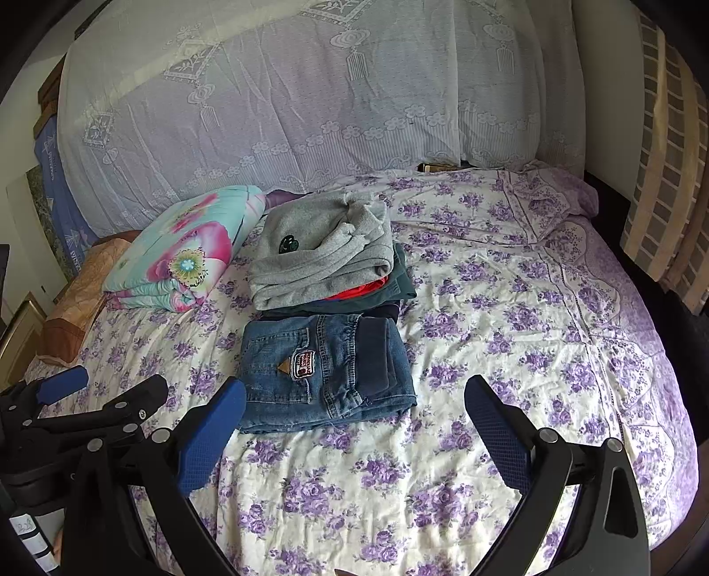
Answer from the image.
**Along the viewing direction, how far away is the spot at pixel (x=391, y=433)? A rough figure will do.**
It's roughly 33 centimeters from the lens.

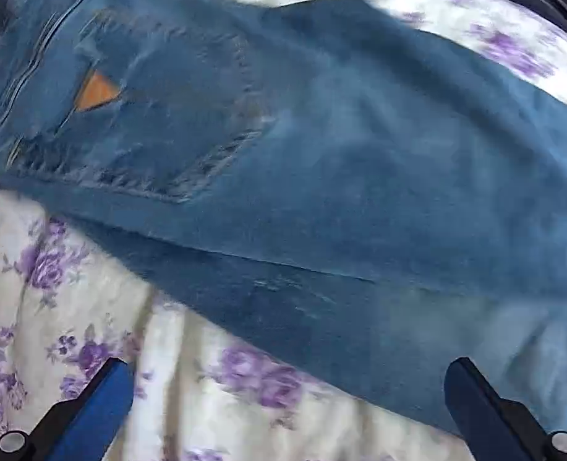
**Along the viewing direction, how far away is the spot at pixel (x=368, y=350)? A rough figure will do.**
It's roughly 16 centimeters from the lens.

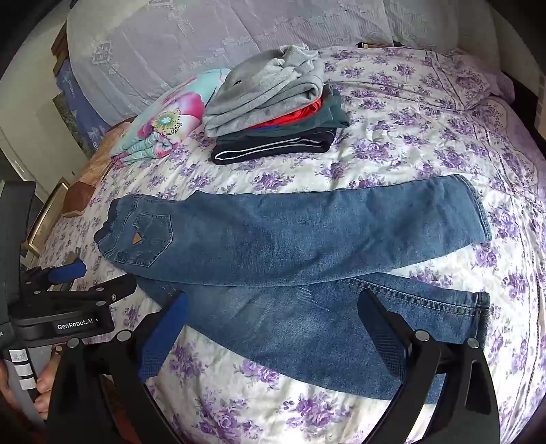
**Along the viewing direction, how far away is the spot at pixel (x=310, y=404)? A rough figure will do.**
It's roughly 15 centimeters from the lens.

